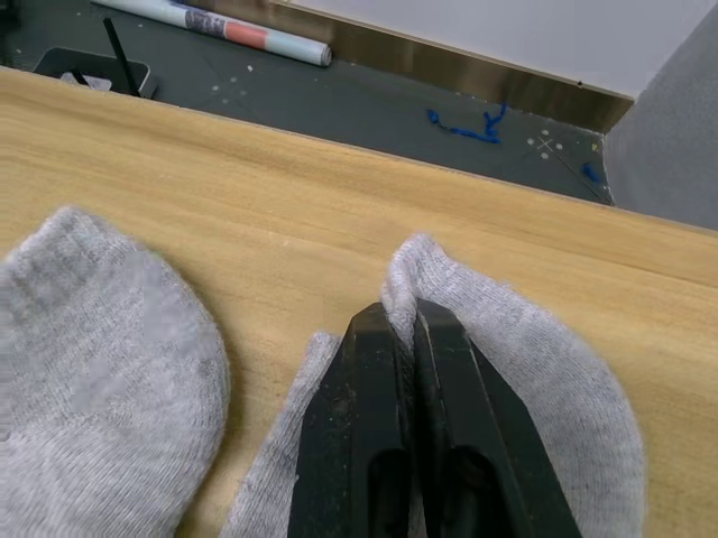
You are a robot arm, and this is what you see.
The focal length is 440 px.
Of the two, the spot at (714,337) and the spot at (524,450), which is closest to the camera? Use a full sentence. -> Comparing the spot at (714,337) with the spot at (524,450), the nearer to the camera is the spot at (524,450).
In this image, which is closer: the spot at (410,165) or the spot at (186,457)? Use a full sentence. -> In the depth comparison of the spot at (410,165) and the spot at (186,457), the closer one is the spot at (186,457).
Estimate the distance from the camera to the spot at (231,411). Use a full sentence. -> From the viewpoint of this photo, the spot at (231,411) is 9.4 centimetres away.
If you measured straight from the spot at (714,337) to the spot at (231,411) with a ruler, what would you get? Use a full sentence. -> Between the spot at (714,337) and the spot at (231,411), the distance is 12.8 centimetres.
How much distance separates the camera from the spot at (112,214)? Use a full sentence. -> The range from the camera to the spot at (112,214) is 13.4 centimetres.
